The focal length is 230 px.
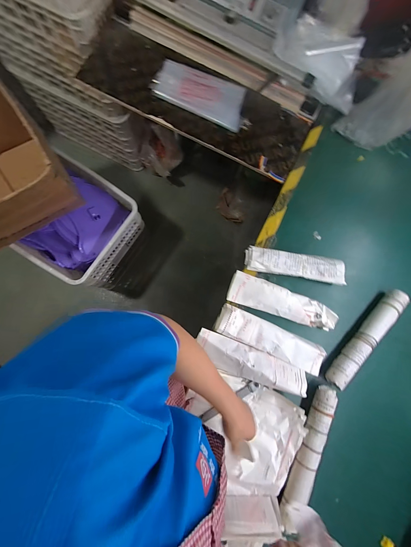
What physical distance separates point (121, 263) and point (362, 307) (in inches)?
40.08

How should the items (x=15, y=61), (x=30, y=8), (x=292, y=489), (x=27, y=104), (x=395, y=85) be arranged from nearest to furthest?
1. (x=292, y=489)
2. (x=395, y=85)
3. (x=30, y=8)
4. (x=15, y=61)
5. (x=27, y=104)

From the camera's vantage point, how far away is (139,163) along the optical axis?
131.8 centimetres

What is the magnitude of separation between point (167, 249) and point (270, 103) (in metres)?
0.822

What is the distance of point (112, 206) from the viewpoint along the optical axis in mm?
1059

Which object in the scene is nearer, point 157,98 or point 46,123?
point 157,98

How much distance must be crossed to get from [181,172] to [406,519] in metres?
1.592

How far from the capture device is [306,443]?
0.552 metres

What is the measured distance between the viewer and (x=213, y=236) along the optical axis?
1.327 metres

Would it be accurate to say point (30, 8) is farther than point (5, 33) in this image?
No

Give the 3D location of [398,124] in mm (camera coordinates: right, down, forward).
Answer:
(531, -411, 637)

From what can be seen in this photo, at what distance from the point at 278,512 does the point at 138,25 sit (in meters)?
1.362

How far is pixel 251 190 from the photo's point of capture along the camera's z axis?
1242 millimetres

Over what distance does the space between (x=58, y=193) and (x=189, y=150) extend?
2.695ft

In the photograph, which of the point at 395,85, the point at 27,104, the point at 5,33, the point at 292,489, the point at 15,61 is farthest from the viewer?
the point at 27,104

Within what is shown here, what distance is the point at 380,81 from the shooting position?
0.660 metres

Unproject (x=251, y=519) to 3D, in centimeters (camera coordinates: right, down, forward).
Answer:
(9.7, 51.6, 48.6)

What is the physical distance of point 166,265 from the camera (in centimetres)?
129.4

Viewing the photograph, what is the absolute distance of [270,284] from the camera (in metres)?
0.594

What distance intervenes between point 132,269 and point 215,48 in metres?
0.976

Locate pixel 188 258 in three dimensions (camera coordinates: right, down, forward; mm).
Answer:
(-96, -84, 1322)

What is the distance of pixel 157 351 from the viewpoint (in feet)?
0.808

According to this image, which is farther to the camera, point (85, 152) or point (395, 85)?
point (85, 152)
